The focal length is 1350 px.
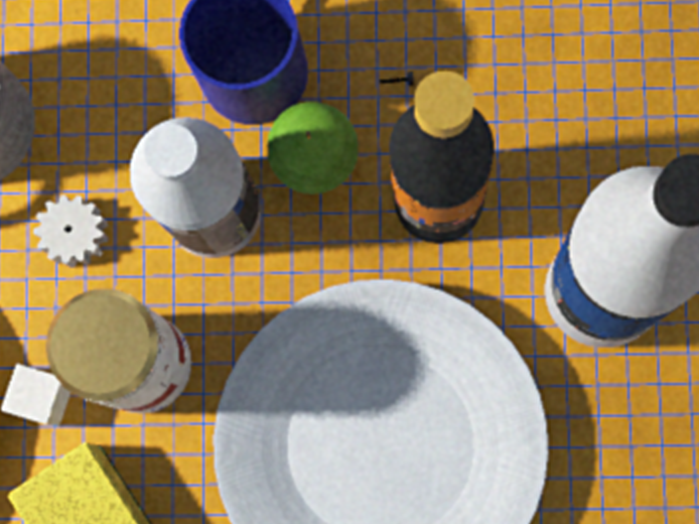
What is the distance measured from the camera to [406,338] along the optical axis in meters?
0.89

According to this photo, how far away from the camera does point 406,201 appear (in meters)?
0.82

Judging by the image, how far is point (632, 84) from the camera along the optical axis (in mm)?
917

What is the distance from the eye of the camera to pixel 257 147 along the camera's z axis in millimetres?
923

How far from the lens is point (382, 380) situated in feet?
2.91

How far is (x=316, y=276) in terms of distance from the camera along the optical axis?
0.91m

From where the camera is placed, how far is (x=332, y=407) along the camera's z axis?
34.87 inches

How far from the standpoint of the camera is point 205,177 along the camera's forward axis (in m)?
0.78

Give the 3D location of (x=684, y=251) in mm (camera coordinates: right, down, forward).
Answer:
(164, -5, 663)

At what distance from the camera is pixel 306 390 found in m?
0.89

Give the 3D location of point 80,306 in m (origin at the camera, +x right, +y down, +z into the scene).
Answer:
(-0.156, 0.026, 0.786)
